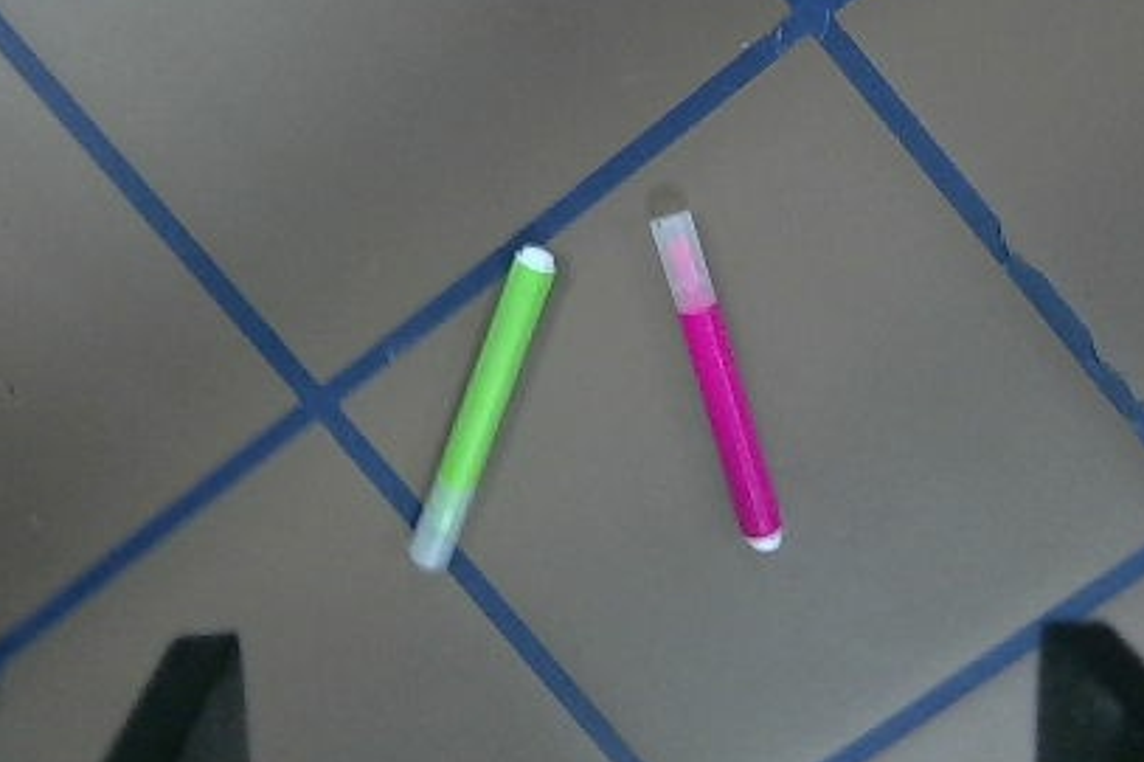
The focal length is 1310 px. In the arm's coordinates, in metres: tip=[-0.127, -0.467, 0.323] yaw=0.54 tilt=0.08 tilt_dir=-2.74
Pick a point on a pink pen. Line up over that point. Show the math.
Pink pen: at (678, 243)
Where the gripper would land: (644, 253)
Gap right in the picture ≈ 0.012 m
Gap up in the picture ≈ 0.004 m
Picture right, in the arm's axes = (cos(yaw), sin(yaw)) = (cos(0.54), sin(0.54)) = (0.858, 0.514)
Picture up, in the arm's axes = (-sin(yaw), cos(yaw)) = (-0.514, 0.858)
Move = gap right * picture right + gap up * picture up = 0.012 * (0.858, 0.514) + 0.004 * (-0.514, 0.858) = (0.008, 0.010) m
New position = tip + move = (-0.127, -0.467) + (0.008, 0.010) = (-0.119, -0.457) m
Distance to move = sqrt(0.008^2 + 0.010^2) = 0.013 m
Already lined up (within 0.02 m)? 0.013 < 0.02, so yes
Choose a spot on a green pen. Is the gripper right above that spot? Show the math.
Green pen: at (535, 271)
Where the gripper would land: (644, 253)
Gap right in the picture ≈ -0.040 m
Gap up in the picture ≈ -0.005 m
Picture right, in the arm's axes = (cos(yaw), sin(yaw)) = (cos(0.54), sin(0.54)) = (0.858, 0.514)
Picture up, in the arm's axes = (-sin(yaw), cos(yaw)) = (-0.514, 0.858)
Move = gap right * picture right + gap up * picture up = -0.040 * (0.858, 0.514) + (-0.005) * (-0.514, 0.858) = (-0.032, -0.025) m
New position = tip + move = (-0.127, -0.467) + (-0.032, -0.025) = (-0.159, -0.492) m
Distance to move = sqrt((-0.032)^2 + (-0.025)^2) = 0.041 m
Lined up (within 0.02 m)? 0.041 >= 0.02, so no
